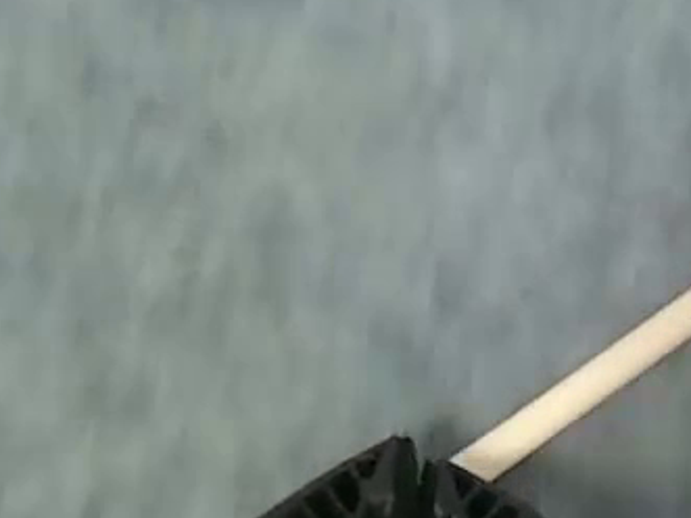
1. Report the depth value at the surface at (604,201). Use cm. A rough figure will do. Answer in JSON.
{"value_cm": 15}
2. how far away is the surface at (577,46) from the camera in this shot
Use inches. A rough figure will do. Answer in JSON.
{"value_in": 6}
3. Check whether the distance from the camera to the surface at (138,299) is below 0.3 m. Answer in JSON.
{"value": true}
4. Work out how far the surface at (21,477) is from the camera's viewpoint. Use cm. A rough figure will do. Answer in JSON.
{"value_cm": 14}
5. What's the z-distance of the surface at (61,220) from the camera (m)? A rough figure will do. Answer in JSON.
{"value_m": 0.15}
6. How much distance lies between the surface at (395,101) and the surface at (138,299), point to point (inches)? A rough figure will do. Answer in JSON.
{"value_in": 2}
